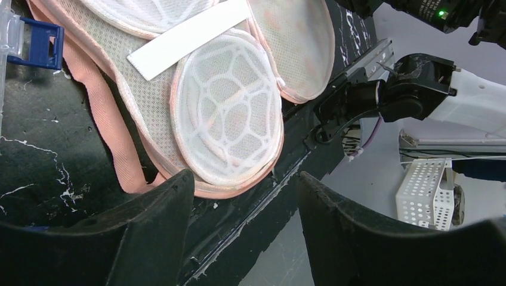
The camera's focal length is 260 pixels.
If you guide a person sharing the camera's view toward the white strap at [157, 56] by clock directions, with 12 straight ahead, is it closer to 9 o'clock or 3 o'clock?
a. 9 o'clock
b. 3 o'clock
a
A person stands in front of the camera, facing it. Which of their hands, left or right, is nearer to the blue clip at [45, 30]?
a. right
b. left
a
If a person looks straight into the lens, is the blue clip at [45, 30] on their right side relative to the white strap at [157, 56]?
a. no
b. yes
b
